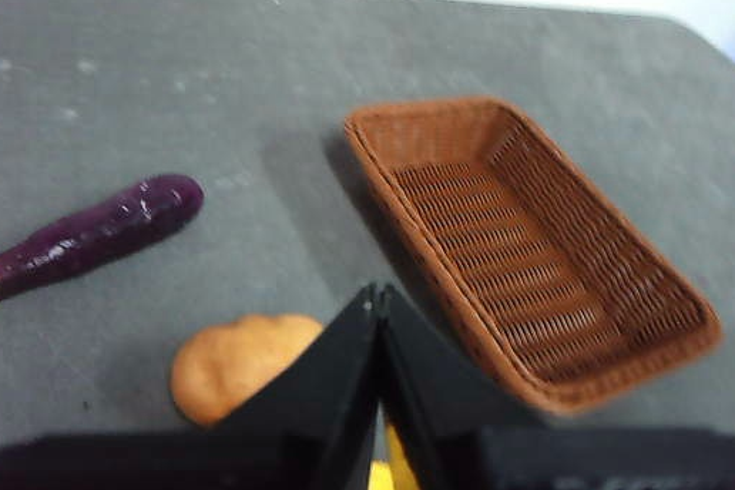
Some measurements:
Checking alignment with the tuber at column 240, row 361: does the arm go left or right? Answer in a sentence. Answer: To grasp the tuber at column 240, row 361, the jaws have to slide left.
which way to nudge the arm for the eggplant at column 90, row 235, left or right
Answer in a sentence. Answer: To bring the tool in line with the eggplant at column 90, row 235, nudge it left.
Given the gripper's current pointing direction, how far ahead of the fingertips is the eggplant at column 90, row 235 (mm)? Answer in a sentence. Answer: Moving straight along its axis, the tool tip reaches the level of the eggplant at column 90, row 235 after 258 millimetres.
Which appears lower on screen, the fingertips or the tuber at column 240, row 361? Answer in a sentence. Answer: The tuber at column 240, row 361 is lower in the picture.
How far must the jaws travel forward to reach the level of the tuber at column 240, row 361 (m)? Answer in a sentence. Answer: Only counting the approach direction, the tuber at column 240, row 361 is forward of the fingertip plane by 0.177 metres.
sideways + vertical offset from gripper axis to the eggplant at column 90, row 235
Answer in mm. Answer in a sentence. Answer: To line the gripper up with the eggplant at column 90, row 235 in its own frame, it should move 183 millimetres left and 109 millimetres down.
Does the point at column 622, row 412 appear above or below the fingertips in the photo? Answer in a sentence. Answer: In the photo, the point at column 622, row 412 is below the fingertips.
